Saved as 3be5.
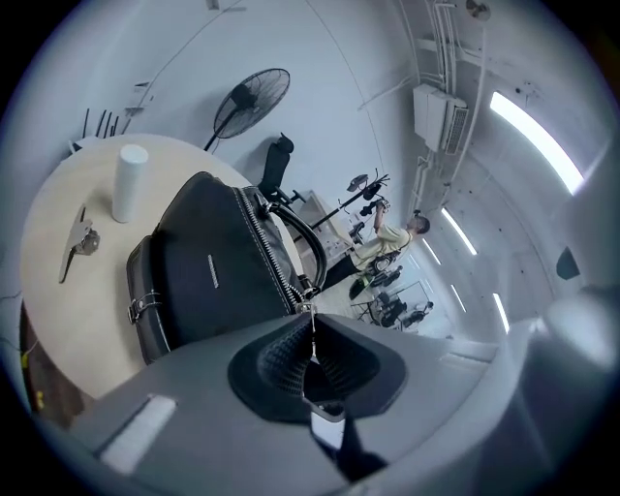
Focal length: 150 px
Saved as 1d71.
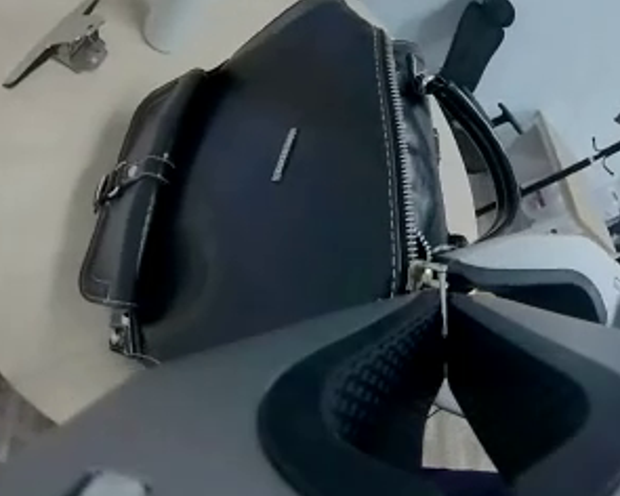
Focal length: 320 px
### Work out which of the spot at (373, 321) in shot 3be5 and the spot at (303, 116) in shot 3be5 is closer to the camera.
The spot at (303, 116) in shot 3be5.

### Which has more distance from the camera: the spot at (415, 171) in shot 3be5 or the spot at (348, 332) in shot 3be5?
The spot at (415, 171) in shot 3be5.

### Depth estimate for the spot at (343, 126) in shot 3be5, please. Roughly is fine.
Around 1.6 m.

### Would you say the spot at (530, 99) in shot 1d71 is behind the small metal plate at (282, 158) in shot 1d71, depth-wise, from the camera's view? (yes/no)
Yes.

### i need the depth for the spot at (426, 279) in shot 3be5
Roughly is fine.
Around 4.1 m.

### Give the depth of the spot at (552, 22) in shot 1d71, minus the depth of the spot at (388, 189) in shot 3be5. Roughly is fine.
-2.1 m.

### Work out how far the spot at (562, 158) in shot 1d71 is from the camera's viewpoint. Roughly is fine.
Around 1.7 m.

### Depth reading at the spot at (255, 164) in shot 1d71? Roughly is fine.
Around 0.2 m.

